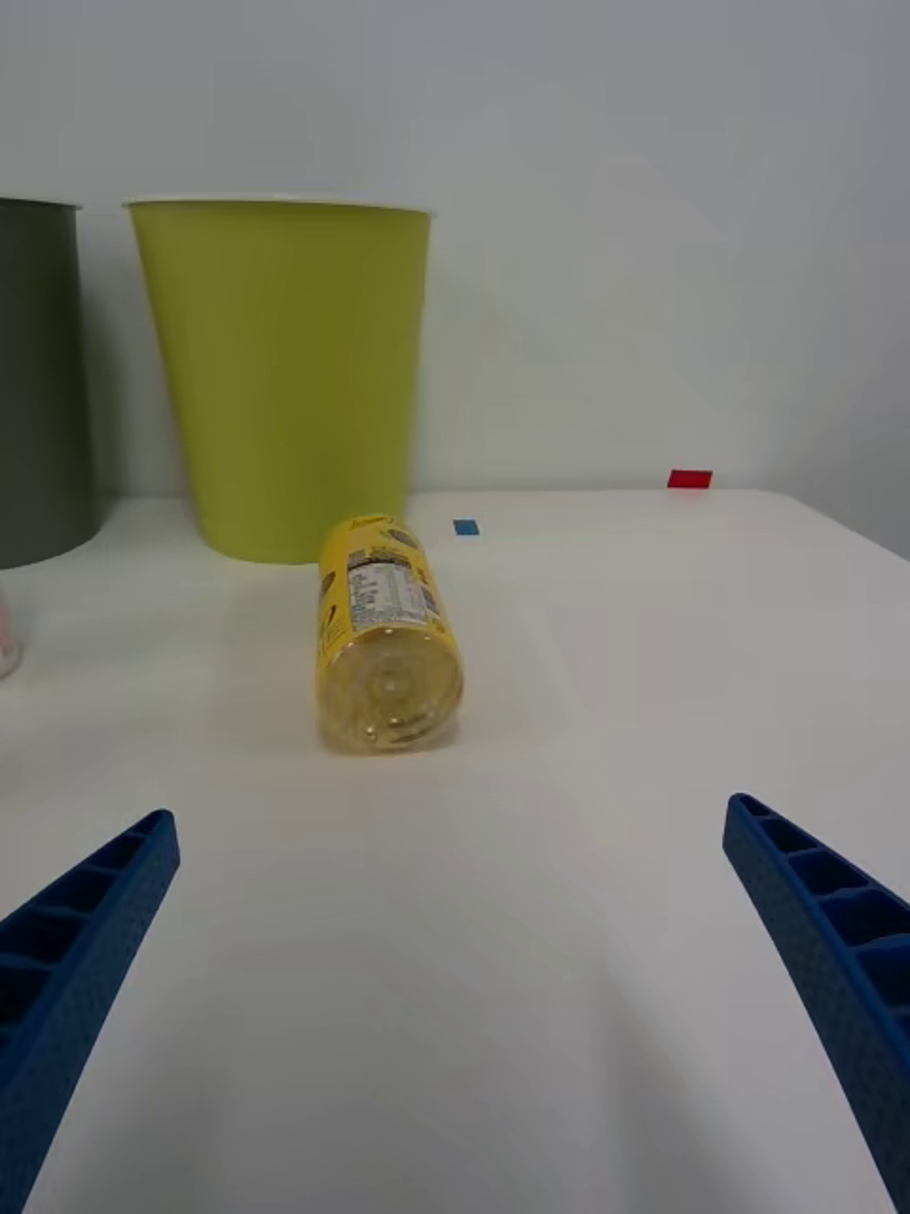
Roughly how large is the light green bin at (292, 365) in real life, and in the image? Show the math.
Actual size ≈ 23.0 cm
Edge pixels: (254, 560), (279, 200)
Apparent size = sqrt((279 - 254)^2 + (560 - 200)^2) = 361 px
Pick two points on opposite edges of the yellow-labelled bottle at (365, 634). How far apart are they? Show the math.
Actual size ≈ 5.8 cm
Edge pixels: (319, 634), (452, 634)
Apparent size = 452 - 319 = 133 px
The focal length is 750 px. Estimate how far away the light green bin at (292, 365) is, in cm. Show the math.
Distance from the camera = focal length * actual size / apparent size = 750 * 23.0 / 361 = 47.8 cm
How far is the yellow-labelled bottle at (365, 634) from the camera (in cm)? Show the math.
Distance from the camera = focal length * actual size / apparent size = 750 * 5.8 / 133 = 32.7 cm
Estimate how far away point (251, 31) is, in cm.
51.9
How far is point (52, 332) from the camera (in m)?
0.484
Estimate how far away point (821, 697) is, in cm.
38.6
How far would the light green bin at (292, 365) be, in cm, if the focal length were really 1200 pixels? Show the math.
Distance from the camera = focal length * actual size / apparent size = 1200 * 23.0 / 361 = 76.5 cm
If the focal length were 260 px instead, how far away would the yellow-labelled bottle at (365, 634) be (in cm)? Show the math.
Distance from the camera = focal length * actual size / apparent size = 260 * 5.8 / 133 = 11.3 cm
